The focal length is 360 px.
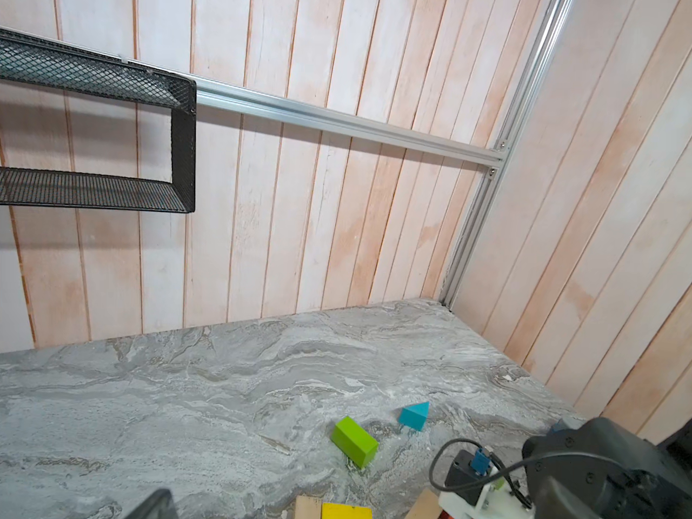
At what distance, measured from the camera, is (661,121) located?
66.5cm

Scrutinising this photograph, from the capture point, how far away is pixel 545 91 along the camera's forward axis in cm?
83.2

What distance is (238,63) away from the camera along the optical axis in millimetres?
554

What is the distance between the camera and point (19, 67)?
0.340m

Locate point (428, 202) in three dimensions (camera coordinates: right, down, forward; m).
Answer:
(0.197, -0.122, 0.866)

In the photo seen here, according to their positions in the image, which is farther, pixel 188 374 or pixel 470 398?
pixel 470 398

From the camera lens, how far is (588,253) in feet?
2.477

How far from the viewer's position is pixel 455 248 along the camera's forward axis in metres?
0.984

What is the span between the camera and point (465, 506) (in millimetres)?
283

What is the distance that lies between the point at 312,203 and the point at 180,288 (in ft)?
0.890

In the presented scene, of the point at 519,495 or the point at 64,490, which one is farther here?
the point at 64,490

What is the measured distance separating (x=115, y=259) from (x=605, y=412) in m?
0.948

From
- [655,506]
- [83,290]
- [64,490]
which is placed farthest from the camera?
[83,290]

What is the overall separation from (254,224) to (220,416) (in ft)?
1.000

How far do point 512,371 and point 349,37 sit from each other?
2.201 feet

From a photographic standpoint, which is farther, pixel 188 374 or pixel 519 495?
pixel 188 374

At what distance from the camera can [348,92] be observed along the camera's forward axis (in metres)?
0.659

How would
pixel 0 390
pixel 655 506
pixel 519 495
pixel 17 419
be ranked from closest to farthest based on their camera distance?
pixel 655 506, pixel 519 495, pixel 17 419, pixel 0 390

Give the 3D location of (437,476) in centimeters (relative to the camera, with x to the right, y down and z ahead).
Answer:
(12.6, 28.1, 47.6)

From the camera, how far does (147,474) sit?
39.9 cm

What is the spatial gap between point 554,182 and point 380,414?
623mm

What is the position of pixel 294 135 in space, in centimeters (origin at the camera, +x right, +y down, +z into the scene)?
(-8.5, -19.3, 63.4)

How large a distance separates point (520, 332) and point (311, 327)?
1.709ft
